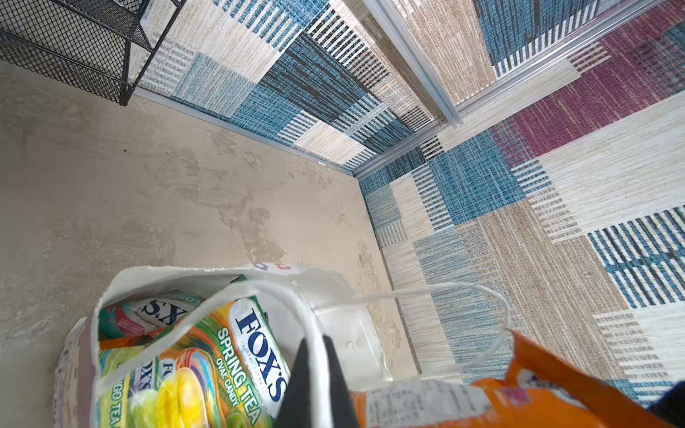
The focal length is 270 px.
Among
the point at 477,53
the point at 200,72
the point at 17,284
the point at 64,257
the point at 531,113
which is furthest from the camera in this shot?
the point at 531,113

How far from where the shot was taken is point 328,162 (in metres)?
0.91

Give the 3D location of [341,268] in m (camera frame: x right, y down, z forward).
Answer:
(-0.009, 0.133, 0.719)

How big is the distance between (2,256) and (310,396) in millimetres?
388

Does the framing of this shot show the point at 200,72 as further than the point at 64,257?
Yes

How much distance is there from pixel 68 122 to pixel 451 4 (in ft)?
2.21

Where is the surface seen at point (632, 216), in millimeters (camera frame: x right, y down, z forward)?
(624, 4, 649)

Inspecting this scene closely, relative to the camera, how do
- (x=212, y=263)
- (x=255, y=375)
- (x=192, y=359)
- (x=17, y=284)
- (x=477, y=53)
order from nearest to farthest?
(x=192, y=359) → (x=255, y=375) → (x=17, y=284) → (x=212, y=263) → (x=477, y=53)

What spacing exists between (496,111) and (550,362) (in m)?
0.84

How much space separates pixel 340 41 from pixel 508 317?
742 mm

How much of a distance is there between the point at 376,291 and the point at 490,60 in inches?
25.79

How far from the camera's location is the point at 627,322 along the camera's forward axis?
64.6 cm

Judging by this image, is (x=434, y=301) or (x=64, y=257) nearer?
(x=64, y=257)

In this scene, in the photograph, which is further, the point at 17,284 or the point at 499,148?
the point at 499,148

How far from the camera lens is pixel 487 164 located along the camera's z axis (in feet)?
2.68

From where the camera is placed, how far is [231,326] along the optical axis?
0.23 meters

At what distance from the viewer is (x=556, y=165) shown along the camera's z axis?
72.7cm

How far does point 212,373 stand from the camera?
7.90 inches

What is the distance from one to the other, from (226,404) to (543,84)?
3.123ft

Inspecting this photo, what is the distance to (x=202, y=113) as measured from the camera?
54.0 cm

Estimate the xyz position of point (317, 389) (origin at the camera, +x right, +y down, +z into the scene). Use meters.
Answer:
(-0.007, 0.042, 0.071)

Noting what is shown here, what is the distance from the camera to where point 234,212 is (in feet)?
1.64

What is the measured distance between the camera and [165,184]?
409 mm
